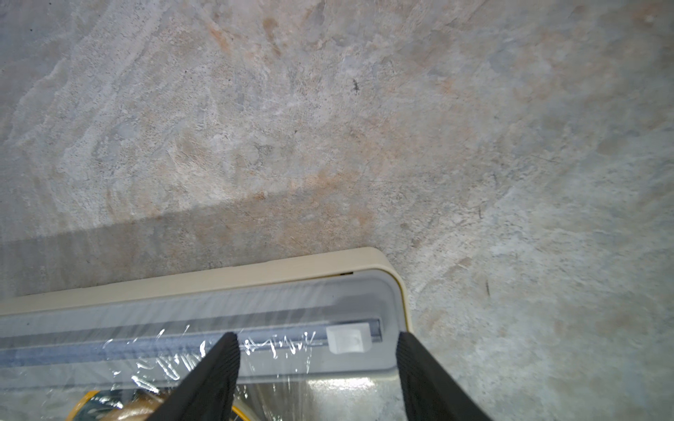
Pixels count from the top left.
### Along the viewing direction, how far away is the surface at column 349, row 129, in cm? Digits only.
17.7

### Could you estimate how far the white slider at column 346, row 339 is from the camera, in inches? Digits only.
4.5

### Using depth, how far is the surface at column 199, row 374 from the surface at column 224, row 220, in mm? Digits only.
136

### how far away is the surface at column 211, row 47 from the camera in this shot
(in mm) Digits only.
195

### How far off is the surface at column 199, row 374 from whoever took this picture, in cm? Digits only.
7.1

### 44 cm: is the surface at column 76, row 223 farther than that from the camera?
No

